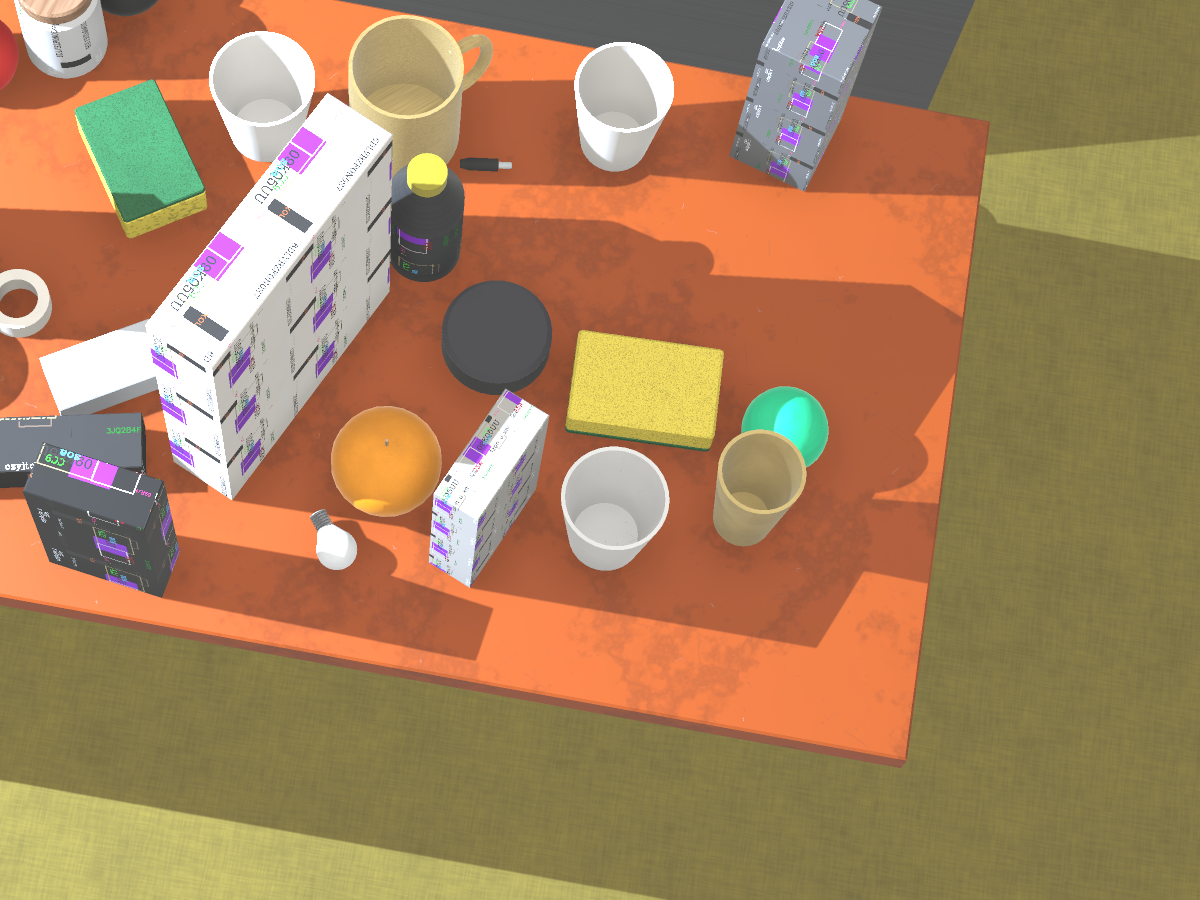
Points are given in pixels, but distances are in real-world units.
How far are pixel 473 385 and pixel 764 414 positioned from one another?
0.226m

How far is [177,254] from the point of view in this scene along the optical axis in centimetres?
215.7

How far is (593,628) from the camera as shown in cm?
208.6

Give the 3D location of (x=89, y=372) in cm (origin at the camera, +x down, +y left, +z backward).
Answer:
(-5.9, 38.7, -208.8)

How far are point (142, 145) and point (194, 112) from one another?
0.071m

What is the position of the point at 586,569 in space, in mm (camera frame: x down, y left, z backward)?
(91, 10, -2101)

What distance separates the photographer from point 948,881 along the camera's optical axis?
2.665 meters

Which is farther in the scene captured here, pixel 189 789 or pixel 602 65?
pixel 189 789

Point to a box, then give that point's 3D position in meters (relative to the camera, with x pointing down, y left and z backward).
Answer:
(101, 371), at (-0.059, 0.378, -2.089)

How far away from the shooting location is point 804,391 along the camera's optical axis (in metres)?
2.108

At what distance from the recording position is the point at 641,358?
2123mm

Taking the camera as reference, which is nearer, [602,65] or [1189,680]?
[602,65]

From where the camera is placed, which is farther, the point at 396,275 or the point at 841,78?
the point at 396,275

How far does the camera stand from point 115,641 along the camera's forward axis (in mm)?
2676

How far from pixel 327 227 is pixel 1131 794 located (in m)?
1.194

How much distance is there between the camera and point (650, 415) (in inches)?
83.02

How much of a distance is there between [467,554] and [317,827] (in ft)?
2.305

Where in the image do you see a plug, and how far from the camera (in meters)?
(483, 164), 2.192 meters

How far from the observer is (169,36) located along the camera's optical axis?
7.275 ft
